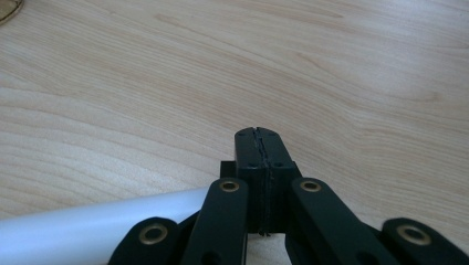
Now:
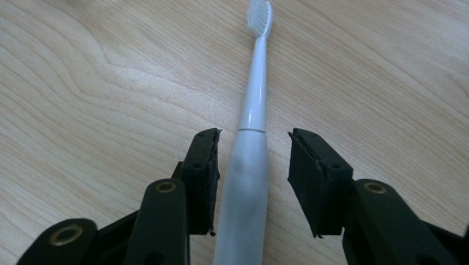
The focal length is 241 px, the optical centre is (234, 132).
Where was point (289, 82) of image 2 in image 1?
[157, 77]
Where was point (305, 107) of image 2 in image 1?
[173, 94]
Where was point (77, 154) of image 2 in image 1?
out of view
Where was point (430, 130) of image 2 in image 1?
[293, 95]
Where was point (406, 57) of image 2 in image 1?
[260, 46]
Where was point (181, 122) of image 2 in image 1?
[45, 125]
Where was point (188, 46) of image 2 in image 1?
[61, 63]
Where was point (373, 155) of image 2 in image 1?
[243, 123]
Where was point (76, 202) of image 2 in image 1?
out of view
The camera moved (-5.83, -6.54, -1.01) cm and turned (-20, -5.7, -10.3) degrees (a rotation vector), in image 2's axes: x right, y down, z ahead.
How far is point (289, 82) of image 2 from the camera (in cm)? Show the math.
Match in image 1: (157, 77)
Lens distortion: small
With the camera's turn undone = (157, 77) rotated by (20, 5.7, 10.3) degrees = (193, -34)
Disparity in y = -34 − 82 = -116 px
Pixels from centre = -34 − 132 = -166 px
Depth = (focal length × move down − pixels from centre × move ahead) ÷ disparity = (241 × (-6.54) − (-166) × (-1.01)) ÷ (-116) = (-1576.14 − 167.66) ÷ (-116) = -1743.8 ÷ (-116) = 15.0 cm
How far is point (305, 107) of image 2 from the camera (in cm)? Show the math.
Match in image 1: (173, 94)
Lens distortion: small
With the camera's turn undone = (173, 94) rotated by (20, 5.7, 10.3) degrees = (208, -9)
Disparity in y = -9 − 107 = -116 px
Pixels from centre = -9 − 132 = -141 px
Depth = (focal length × move down − pixels from centre × move ahead) ÷ disparity = (241 × (-6.54) − (-141) × (-1.01)) ÷ (-116) = (-1576.14 − 142.41) ÷ (-116) = -1718.55 ÷ (-116) = 14.8 cm
